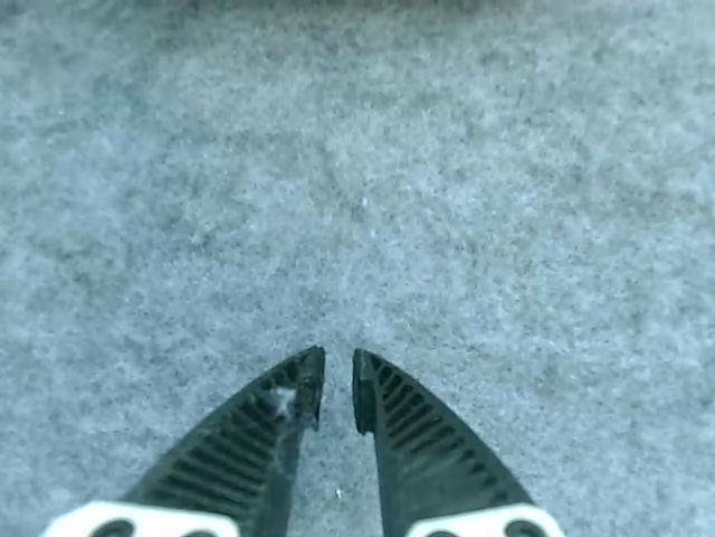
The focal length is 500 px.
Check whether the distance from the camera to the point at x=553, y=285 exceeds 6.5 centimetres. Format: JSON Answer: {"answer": true}
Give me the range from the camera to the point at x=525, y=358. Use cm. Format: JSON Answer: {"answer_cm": 14.0}
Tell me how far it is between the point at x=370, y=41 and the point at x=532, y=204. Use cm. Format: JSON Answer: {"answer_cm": 7.0}
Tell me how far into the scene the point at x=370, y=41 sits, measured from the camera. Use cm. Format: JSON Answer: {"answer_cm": 15.6}
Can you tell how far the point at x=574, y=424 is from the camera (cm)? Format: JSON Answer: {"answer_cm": 13.7}
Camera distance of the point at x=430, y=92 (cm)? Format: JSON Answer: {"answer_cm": 15.3}
